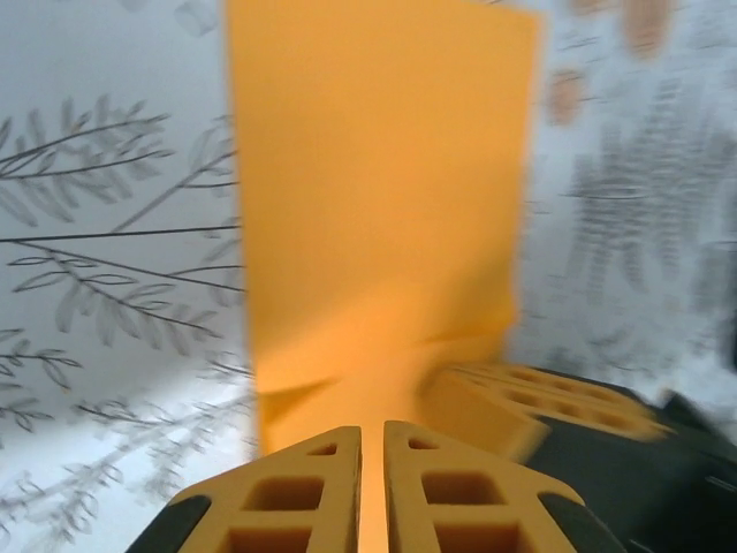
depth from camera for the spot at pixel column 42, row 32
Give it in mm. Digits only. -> 75
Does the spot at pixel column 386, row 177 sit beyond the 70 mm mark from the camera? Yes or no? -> yes
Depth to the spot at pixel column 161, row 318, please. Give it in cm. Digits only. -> 9.8
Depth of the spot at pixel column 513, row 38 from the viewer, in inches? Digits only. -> 5.2
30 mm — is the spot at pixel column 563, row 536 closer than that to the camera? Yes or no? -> no
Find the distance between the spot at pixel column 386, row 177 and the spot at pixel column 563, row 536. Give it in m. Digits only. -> 0.090
